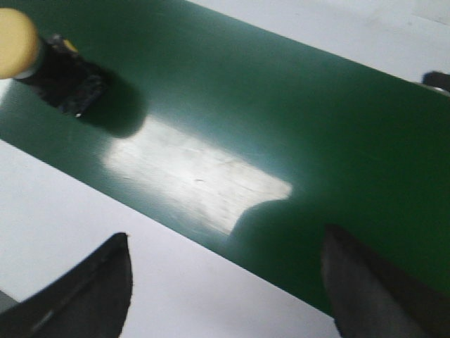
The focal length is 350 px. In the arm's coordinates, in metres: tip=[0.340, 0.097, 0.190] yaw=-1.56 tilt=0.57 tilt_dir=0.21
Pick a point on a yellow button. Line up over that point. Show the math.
Yellow button: at (19, 38)
Spot straight below the gripper: (252, 244)
Offset right in the picture ≈ -0.088 m
Offset up in the picture ≈ 0.090 m
Picture right, in the arm's axes = (cos(yaw), sin(yaw)) = (cos(-1.56), sin(-1.56)) = (0.011, -1.000)
Picture up, in the arm's axes = (-sin(yaw), cos(yaw)) = (1.000, 0.011)
Move = offset right × picture right + offset up × picture up = -0.088 × (0.011, -1.000) + 0.090 × (1.000, 0.011) = (0.089, 0.089) m
Goal = tip + move = (0.340, 0.097) + (0.089, 0.089) = (0.429, 0.186) m
Distance to move = √(0.089² + 0.089²) = 0.126 m
Lined up before the move (within 0.02 m)? 0.126 ≥ 0.02, so no
